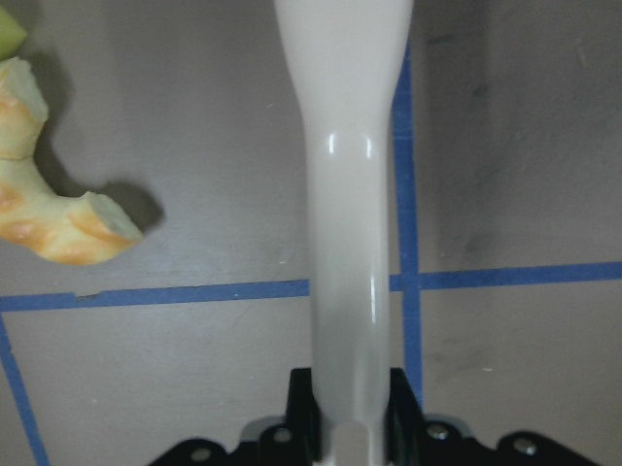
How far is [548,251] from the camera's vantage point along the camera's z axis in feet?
0.761

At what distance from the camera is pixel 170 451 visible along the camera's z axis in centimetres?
10.6

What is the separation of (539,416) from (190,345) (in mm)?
207

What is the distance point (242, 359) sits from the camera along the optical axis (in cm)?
26.4

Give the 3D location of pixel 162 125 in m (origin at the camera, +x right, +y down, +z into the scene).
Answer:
(-0.075, -0.055, 0.227)

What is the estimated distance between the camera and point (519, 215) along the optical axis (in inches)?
8.95

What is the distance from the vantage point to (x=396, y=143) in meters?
0.221

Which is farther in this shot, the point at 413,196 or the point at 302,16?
the point at 413,196

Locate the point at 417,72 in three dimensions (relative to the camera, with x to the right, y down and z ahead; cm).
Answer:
(4.9, -7.6, 21.1)

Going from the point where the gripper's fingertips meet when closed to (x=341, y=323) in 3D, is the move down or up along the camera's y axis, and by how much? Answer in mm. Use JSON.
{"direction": "up", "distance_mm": 33}

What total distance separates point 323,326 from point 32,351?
0.230 m

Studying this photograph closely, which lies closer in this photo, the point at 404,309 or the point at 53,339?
the point at 404,309

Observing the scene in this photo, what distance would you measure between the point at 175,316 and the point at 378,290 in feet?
0.548

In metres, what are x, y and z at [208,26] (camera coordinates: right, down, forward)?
(-0.049, -0.098, 0.211)

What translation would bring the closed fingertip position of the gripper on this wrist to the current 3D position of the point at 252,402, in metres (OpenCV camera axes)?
(-0.049, 0.044, 0.112)

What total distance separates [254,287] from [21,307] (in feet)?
0.460

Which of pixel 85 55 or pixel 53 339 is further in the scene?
pixel 53 339

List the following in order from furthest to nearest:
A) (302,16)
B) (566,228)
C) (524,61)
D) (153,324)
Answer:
(153,324) → (566,228) → (524,61) → (302,16)

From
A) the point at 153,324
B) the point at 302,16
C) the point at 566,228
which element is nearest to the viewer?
the point at 302,16

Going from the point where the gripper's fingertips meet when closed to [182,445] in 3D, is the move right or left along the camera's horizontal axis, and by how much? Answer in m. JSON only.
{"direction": "left", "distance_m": 0.043}

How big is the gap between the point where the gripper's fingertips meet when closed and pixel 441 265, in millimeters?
105

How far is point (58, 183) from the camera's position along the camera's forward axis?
0.790 feet

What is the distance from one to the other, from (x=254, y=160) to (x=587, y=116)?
0.161m

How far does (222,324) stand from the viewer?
25.8 centimetres

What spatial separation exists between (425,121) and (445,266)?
76 millimetres

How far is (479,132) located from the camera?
21.7 cm

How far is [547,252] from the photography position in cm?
23.2
